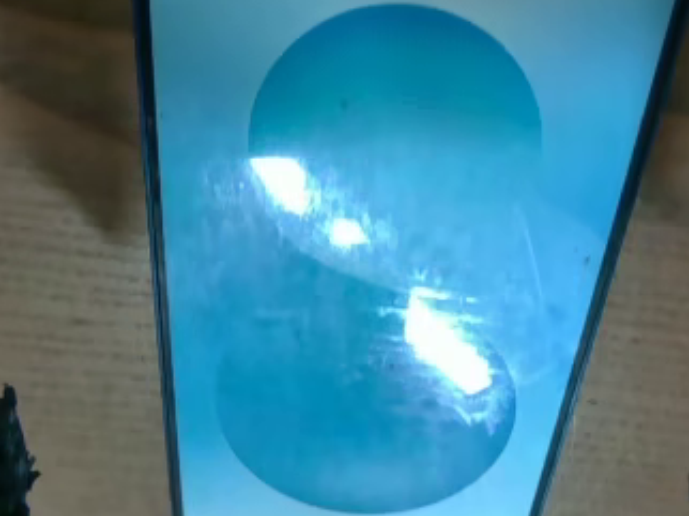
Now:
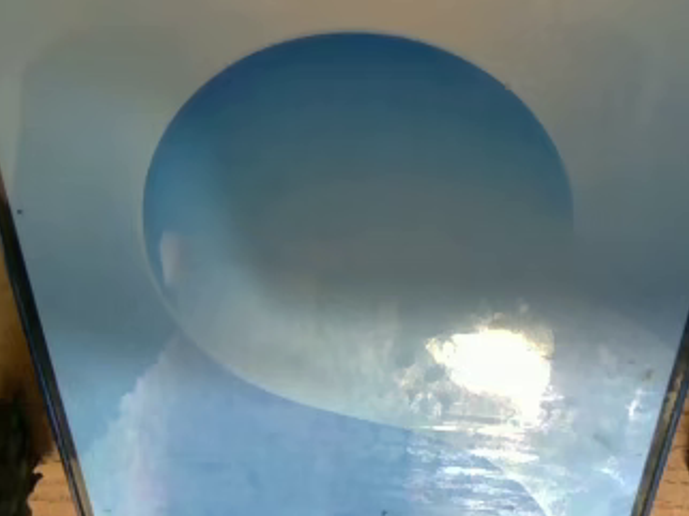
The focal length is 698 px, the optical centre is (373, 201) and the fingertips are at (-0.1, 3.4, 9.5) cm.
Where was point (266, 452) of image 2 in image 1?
[310, 311]
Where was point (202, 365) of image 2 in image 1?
[274, 239]
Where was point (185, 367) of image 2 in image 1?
[261, 240]
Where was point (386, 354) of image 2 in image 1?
[405, 237]
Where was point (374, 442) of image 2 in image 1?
[390, 305]
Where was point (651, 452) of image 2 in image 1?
[586, 322]
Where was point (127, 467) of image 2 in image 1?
[204, 319]
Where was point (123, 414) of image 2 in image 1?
[208, 275]
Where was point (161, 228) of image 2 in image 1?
[263, 133]
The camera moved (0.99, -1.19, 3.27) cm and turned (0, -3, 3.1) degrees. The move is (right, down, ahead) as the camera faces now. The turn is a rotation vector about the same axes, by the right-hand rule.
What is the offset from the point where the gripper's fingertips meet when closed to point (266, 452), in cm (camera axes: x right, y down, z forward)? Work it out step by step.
Match in image 1: (310, 311)
Lens distortion: small
Without the rotation = (310, 311) rotated by (0, 3, -3.1) degrees = (353, 313)
Parallax in y = 313 - 452 = -139 px
Pixels from centre = 313 - 201 = 112 px
Depth = (focal length × move down - pixels from centre × move ahead) / parallax = (698 × (-1.19) - 112 × 3.27) / (-139) = (-830.62 - 366.24) / (-139) = -1196.86 / (-139) = 8.6 cm
Right of the camera = (x - centre x) × depth / focal length = (266 - 373) × 8.6 / 698 = -1.3 cm
Down from the camera = (y - centre y) × depth / focal length = (452 - 201) × 8.6 / 698 = 3.1 cm
From the fingertips = (right, down, depth) - fingertips = (-1.3, 3.1, 8.6) - (-0.1, 3.4, 9.5) = (-1.2, -0.3, -0.9) cm
Between the fingers? yes
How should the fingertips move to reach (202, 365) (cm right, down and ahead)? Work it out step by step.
Match in image 1: (274, 239)
Lens distortion: small
Without the rotation = (274, 239) rotated by (0, 3, -3.1) degrees = (313, 243)
Parallax in y = 243 - 365 = -122 px
Pixels from centre = 243 - 201 = 42 px
Depth = (focal length × move down - pixels from centre × move ahead) / parallax = (698 × (-1.19) - 42 × 3.27) / (-122) = (-830.62 - 137.34) / (-122) = -967.96 / (-122) = 7.9 cm
Right of the camera = (x - centre x) × depth / focal length = (202 - 373) × 7.9 / 698 = -1.9 cm
Down from the camera = (y - centre y) × depth / focal length = (365 - 201) × 7.9 / 698 = 1.9 cm
From the fingertips = (right, down, depth) - fingertips = (-1.9, 1.9, 7.9) - (-0.1, 3.4, 9.5) = (-1.8, -1.5, -1.6) cm
Between the fingers? no
